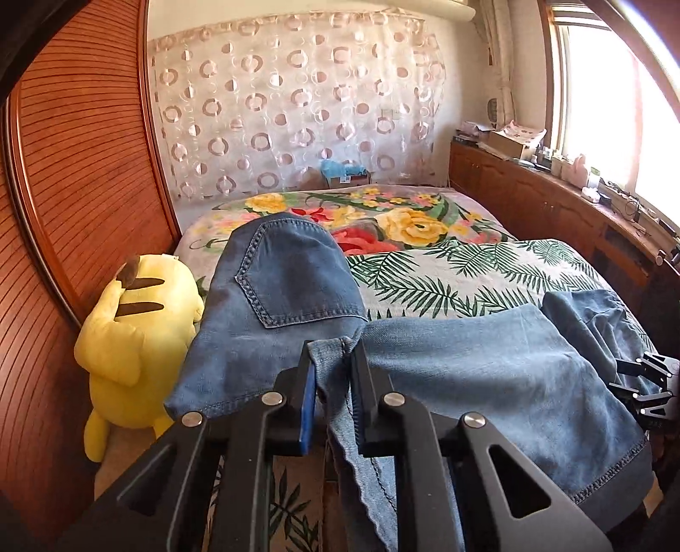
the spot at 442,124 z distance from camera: 1.75 metres.
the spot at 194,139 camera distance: 1.47 metres.
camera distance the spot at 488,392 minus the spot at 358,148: -1.65 metres.
